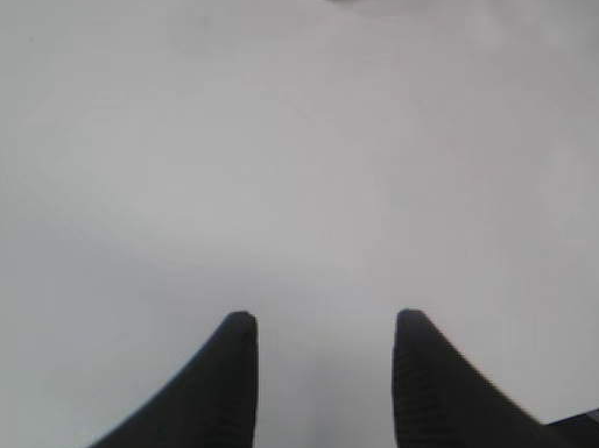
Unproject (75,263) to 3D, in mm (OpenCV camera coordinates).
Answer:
(-115, 20, 300)

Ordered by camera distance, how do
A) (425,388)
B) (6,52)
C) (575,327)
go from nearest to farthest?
(425,388) < (6,52) < (575,327)

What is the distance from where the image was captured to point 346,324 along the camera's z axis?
312 millimetres

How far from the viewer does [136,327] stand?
30.1 cm

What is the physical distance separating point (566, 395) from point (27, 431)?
0.934 ft

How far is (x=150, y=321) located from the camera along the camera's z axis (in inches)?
11.90

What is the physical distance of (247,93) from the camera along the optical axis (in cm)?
31.4

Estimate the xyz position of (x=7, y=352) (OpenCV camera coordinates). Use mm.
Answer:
(-145, 63, 295)

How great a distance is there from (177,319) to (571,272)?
22.1cm

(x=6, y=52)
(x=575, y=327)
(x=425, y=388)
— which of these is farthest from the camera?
(x=575, y=327)

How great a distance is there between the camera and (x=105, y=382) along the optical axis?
0.30 metres

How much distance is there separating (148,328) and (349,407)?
0.11 meters

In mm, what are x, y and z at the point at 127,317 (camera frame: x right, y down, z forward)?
(-88, 48, 301)

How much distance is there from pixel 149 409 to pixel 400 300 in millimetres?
245

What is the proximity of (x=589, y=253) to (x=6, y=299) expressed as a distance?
316 mm

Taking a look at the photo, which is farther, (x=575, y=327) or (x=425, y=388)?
(x=575, y=327)

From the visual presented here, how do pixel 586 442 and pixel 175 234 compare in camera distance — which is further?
pixel 586 442

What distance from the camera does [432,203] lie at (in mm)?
321

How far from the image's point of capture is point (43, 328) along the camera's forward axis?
297 mm

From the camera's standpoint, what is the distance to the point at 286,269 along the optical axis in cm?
31.1

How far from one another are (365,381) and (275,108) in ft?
0.51

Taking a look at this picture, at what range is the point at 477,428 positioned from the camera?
0.08 meters
